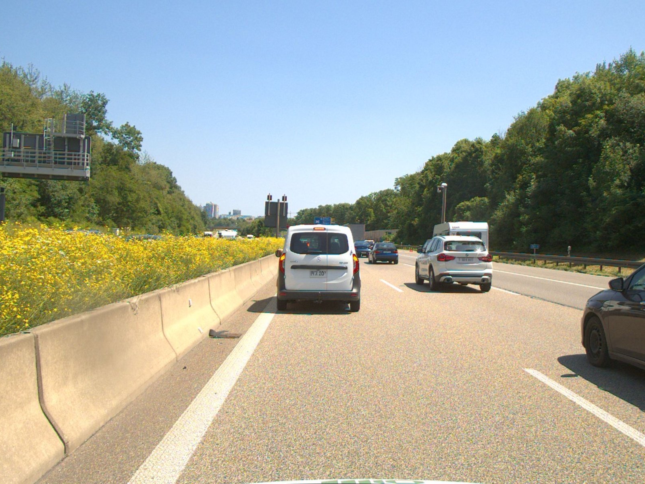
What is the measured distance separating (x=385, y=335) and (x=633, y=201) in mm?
40365

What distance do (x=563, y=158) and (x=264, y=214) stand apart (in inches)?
1065

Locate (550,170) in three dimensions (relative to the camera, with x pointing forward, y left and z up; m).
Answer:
(56.88, -20.11, 6.05)

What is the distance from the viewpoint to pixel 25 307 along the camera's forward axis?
456cm

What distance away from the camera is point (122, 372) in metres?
6.08

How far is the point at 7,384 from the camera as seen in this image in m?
4.02

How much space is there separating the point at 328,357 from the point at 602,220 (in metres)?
45.7

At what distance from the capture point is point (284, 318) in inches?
497

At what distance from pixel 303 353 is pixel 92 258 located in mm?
3177

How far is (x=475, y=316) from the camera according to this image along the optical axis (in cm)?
1321

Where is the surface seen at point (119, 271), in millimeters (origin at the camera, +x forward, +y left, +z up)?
(6762, 2093, -290)

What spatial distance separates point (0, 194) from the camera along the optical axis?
64.8 metres

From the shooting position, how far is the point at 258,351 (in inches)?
347

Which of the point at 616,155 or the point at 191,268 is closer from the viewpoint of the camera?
the point at 191,268

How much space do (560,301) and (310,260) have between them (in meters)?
7.58

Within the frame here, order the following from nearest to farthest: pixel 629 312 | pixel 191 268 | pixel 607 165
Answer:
pixel 629 312, pixel 191 268, pixel 607 165

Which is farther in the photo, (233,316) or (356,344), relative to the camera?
(233,316)

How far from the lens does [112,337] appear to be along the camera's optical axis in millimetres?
6042

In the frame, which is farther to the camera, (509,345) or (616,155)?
(616,155)

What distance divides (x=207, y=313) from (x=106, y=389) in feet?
17.3

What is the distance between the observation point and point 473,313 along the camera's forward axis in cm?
1366

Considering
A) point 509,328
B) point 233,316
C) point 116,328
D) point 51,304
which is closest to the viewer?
point 51,304

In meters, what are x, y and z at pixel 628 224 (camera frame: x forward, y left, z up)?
(44.55, -21.19, 1.13)
